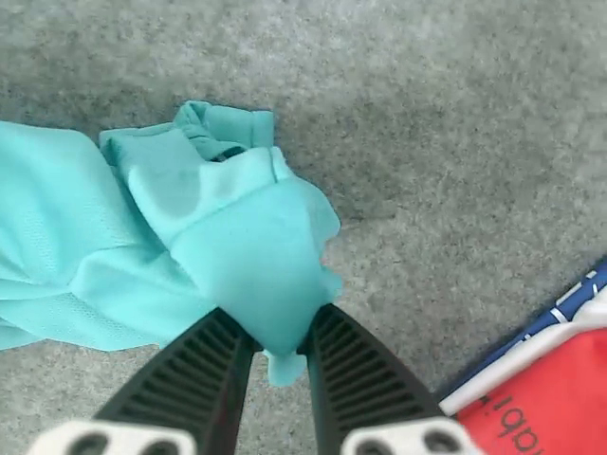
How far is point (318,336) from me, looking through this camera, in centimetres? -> 11.5
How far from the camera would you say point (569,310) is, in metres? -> 0.237
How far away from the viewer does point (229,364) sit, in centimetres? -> 10.1
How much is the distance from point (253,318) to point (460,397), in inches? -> 6.6
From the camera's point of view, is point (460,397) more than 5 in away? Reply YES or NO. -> YES
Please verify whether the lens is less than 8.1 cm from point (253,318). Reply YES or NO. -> NO
